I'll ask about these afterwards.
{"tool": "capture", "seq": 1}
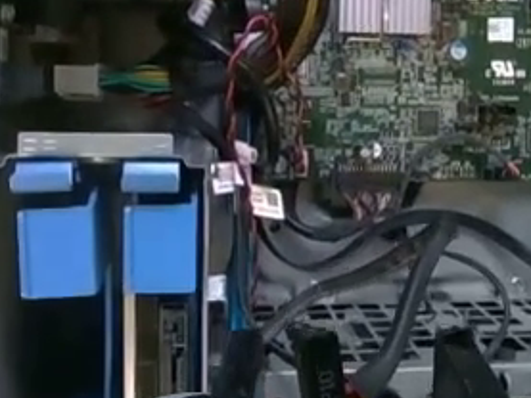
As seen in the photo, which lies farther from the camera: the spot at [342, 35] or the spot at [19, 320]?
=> The spot at [342, 35].
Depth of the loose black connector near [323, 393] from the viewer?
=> 17.0cm.
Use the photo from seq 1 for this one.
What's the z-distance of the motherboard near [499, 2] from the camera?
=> 35.9cm.
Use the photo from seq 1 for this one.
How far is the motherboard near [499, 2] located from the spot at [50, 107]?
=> 22.2cm.
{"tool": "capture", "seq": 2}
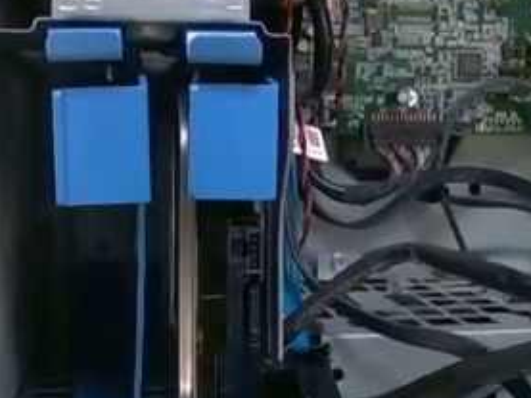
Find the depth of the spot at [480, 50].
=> 32.5cm.
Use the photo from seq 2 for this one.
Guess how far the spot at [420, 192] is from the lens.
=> 32.0cm.
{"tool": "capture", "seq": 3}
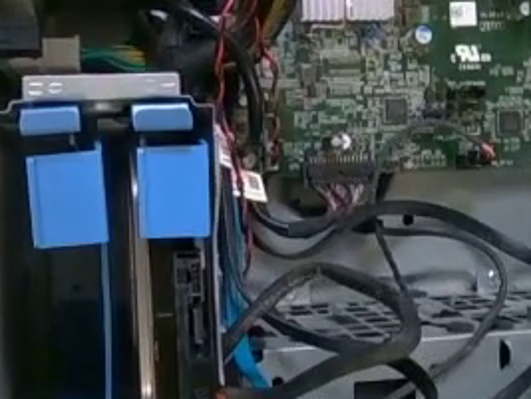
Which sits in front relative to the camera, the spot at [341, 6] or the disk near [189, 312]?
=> The disk near [189, 312].
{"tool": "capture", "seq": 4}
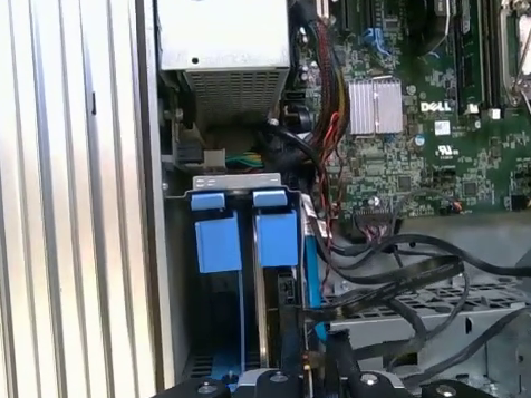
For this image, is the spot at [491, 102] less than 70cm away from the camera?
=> Yes.
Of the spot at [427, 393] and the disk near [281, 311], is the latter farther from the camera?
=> Yes.
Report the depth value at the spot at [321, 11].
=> 35.2cm.
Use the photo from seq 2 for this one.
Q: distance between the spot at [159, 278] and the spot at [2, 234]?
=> 4.1cm.
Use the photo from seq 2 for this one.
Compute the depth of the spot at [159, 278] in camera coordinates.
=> 19.7cm.
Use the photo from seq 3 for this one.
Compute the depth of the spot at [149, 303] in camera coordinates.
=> 22.8cm.
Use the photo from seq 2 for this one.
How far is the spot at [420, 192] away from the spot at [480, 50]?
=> 6.6cm.
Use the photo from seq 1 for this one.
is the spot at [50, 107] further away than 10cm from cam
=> Yes.
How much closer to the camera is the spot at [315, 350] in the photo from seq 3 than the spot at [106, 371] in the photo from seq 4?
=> 6.9cm.
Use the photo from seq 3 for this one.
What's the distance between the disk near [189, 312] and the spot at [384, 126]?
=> 18.3cm.
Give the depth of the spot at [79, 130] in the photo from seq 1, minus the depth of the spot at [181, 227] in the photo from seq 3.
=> 5.3cm.
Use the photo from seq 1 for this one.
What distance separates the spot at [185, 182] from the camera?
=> 22.6cm.
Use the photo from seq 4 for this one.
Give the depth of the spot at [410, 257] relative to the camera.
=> 37.7cm.
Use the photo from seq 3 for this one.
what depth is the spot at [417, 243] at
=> 39.6cm.
